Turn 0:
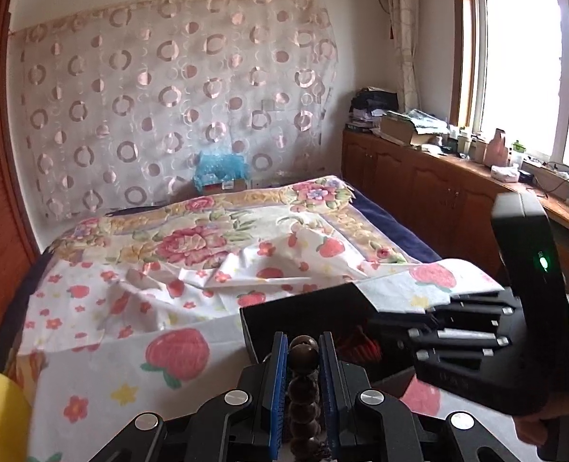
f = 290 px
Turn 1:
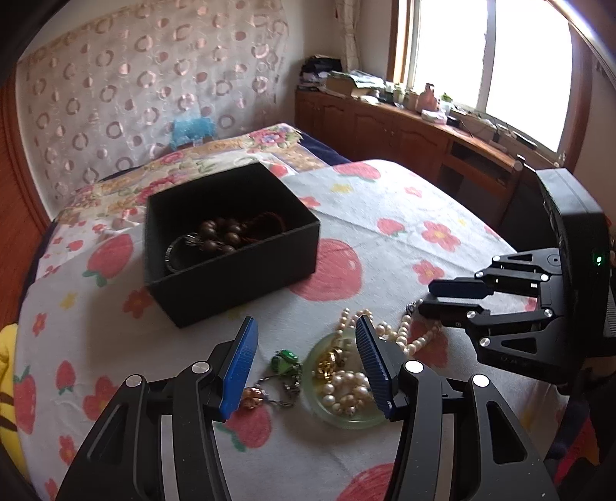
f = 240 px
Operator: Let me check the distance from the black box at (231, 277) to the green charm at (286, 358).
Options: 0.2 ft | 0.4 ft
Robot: 0.2 ft
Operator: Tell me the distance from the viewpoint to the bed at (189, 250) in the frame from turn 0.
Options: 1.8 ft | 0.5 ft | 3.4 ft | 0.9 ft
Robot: 3.4 ft
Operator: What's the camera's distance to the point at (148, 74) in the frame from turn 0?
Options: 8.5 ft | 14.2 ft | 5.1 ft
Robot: 5.1 ft
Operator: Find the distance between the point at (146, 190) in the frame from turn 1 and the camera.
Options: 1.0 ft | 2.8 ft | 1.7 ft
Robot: 2.8 ft
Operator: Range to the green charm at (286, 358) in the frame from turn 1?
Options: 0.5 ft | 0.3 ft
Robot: 0.5 ft
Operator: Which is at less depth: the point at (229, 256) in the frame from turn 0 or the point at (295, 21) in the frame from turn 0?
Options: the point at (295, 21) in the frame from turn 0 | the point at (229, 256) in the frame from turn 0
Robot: the point at (229, 256) in the frame from turn 0
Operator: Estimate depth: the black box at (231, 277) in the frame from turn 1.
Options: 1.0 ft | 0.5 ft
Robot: 0.5 ft
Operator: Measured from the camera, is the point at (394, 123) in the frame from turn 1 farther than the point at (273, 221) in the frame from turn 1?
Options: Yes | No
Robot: Yes
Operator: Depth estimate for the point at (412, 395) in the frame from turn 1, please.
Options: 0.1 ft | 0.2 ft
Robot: 0.2 ft
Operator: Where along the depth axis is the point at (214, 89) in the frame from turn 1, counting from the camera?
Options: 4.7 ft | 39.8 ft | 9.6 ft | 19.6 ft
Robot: 4.7 ft
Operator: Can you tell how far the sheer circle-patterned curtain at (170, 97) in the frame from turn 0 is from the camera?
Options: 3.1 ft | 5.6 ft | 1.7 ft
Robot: 5.6 ft
